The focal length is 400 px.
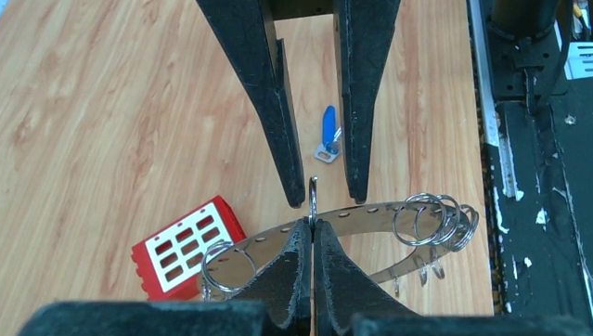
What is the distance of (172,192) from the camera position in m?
0.438

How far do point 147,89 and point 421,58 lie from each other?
339 millimetres

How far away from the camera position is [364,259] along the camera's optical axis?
0.358 metres

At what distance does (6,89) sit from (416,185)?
56.9 cm

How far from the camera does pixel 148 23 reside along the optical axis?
582 millimetres

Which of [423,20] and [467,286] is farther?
[423,20]

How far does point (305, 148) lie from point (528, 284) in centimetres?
24.3

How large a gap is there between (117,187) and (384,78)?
323 mm

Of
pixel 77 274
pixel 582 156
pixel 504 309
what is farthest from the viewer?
pixel 77 274

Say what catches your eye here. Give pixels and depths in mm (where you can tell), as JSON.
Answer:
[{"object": "blue key", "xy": [328, 130], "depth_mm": 426}, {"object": "keyring", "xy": [314, 199]}]

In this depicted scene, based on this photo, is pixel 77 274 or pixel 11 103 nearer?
pixel 77 274

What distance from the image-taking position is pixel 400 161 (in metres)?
0.397

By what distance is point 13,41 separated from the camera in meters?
0.629

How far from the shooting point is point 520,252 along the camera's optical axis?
1.089ft

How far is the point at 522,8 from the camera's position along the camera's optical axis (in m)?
0.392

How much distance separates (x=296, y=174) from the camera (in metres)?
0.136

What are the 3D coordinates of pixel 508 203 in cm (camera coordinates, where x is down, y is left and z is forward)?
(3.3, -19.4, 35.4)

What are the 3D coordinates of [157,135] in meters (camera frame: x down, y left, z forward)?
(-0.037, 0.162, 0.480)
